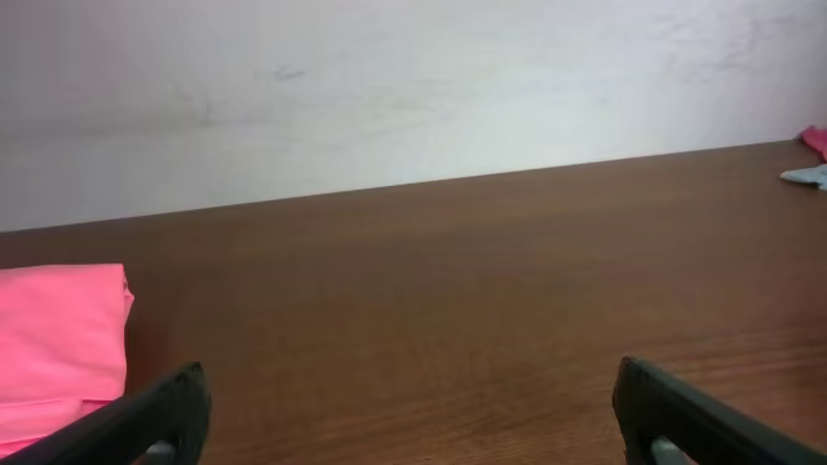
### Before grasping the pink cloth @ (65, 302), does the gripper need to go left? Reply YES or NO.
YES

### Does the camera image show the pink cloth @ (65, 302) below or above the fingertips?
The pink cloth @ (65, 302) appears above the fingertips in the camera image.

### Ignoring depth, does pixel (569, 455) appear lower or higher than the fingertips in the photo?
In the photo, pixel (569, 455) appears lower than the fingertips.

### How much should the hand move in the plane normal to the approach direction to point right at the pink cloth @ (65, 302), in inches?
It's 10.7in to the left and 4.6in down in the gripper's frame.

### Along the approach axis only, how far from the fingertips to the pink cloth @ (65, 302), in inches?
7.6in in the pointing direction.

